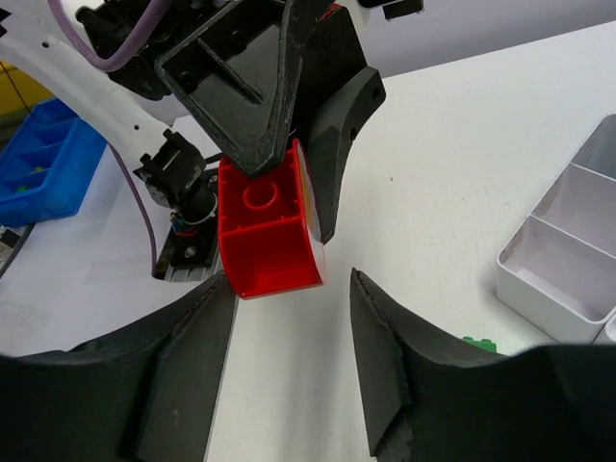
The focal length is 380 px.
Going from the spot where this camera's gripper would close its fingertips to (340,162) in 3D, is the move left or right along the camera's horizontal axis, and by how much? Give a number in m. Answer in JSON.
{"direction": "right", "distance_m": 0.023}

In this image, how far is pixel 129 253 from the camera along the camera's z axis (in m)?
0.632

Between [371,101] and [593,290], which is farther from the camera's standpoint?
[593,290]

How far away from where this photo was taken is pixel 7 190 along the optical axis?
80.8 centimetres

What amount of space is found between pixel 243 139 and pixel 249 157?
0.42 inches

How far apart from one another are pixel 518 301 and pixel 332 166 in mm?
271

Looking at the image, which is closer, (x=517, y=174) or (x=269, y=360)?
(x=269, y=360)

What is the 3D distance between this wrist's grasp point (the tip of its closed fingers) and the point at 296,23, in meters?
0.109

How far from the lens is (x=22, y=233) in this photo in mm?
782

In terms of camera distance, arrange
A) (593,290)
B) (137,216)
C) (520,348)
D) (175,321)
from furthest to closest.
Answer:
(137,216) > (520,348) > (593,290) > (175,321)

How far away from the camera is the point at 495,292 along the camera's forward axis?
15.68 inches

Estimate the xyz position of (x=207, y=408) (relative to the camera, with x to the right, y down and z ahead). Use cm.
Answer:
(-2.9, 4.9, 10.6)

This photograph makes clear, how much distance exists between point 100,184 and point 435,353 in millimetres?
874

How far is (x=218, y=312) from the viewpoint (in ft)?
0.388

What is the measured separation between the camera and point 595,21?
604 millimetres

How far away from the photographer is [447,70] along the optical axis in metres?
0.632

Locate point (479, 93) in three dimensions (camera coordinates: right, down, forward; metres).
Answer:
(0.264, -0.220, 0.575)

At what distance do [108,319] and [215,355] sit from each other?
20.94 inches

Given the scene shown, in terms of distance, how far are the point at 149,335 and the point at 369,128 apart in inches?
22.97

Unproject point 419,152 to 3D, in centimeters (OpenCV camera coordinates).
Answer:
(16.1, -12.2, 54.8)

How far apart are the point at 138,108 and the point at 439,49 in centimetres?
51.6

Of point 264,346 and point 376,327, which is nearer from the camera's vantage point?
point 376,327

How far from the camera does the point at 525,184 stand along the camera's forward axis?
0.460 metres

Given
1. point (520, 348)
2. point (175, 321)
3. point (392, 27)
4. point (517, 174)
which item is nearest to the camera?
point (175, 321)

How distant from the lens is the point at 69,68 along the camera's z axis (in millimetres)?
418

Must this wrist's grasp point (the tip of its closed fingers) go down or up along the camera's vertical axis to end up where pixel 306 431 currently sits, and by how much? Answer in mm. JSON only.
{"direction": "down", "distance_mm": 182}

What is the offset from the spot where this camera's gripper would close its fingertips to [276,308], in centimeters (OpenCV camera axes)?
(-3.4, 7.4, 32.8)
